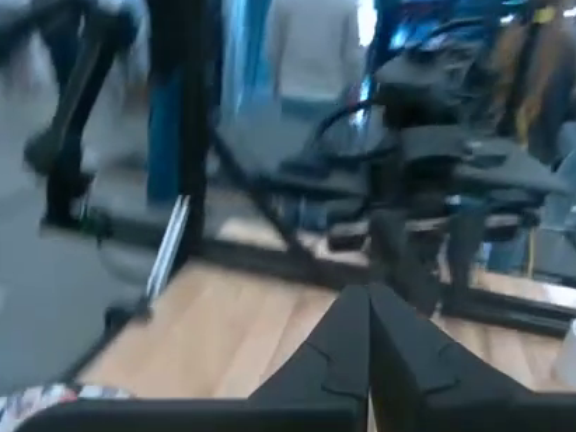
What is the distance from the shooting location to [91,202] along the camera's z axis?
848 mm

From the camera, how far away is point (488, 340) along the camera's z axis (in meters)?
0.650

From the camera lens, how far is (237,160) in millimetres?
690

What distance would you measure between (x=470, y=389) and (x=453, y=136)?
346mm

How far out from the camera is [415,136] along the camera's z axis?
1.253ft

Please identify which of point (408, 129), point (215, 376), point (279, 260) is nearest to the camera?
point (408, 129)

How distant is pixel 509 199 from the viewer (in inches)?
15.09

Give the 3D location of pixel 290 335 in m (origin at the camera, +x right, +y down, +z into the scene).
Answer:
(0.005, 0.165, 0.621)

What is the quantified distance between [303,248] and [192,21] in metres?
0.365

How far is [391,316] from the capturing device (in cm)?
8.4

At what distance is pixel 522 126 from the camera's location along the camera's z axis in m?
1.313

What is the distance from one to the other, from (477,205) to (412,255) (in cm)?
7.8

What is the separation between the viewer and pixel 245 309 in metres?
0.669

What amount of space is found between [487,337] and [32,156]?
0.771m

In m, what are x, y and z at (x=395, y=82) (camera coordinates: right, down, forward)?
(0.099, -0.122, 0.411)

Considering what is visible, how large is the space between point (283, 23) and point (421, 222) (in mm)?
1967

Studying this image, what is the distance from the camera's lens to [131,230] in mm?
817

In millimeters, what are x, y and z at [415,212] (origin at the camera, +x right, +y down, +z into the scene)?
(115, -3, 400)

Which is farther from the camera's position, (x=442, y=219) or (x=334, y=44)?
(x=334, y=44)

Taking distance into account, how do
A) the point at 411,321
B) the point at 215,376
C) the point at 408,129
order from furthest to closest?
the point at 215,376 → the point at 408,129 → the point at 411,321

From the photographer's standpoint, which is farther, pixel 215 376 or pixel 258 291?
pixel 258 291

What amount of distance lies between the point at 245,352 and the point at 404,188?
0.314 metres

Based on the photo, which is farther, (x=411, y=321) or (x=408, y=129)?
(x=408, y=129)
